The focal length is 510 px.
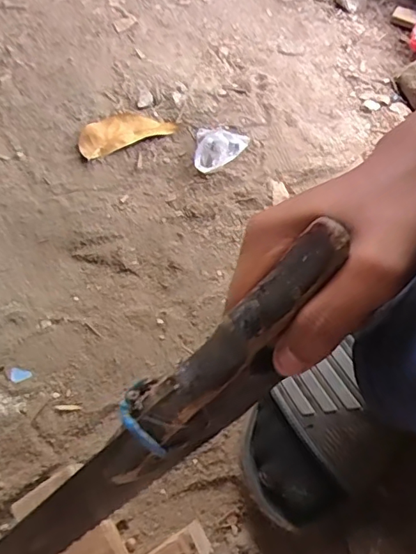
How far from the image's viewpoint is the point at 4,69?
60.2 cm

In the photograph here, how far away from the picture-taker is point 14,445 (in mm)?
452

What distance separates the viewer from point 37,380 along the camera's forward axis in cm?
47.4

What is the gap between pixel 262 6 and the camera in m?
0.63

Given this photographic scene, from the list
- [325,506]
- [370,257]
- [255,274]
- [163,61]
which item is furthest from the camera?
[163,61]

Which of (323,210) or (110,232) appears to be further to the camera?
(110,232)

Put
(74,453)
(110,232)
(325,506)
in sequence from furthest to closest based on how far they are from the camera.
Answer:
(110,232)
(74,453)
(325,506)

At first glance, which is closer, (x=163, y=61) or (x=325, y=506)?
(x=325, y=506)

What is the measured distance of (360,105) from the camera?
1.867 feet

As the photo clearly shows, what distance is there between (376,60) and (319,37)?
0.08 m

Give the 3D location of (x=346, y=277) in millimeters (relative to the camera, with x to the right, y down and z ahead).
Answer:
(53, 0, 195)

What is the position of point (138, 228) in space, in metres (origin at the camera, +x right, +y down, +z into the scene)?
(-0.070, -0.050, 0.518)

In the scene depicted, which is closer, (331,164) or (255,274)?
(255,274)

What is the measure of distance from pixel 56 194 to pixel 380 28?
457 mm

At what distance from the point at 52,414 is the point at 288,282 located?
0.33 m

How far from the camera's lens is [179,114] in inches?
21.96

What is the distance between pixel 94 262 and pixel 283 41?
362 millimetres

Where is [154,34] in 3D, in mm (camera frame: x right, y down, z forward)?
(-68, -306, 620)

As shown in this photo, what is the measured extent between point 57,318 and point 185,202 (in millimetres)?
168

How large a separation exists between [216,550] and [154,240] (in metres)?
0.27

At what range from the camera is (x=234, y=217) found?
511mm

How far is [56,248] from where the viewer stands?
20.38 inches

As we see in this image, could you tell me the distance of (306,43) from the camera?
0.61 m
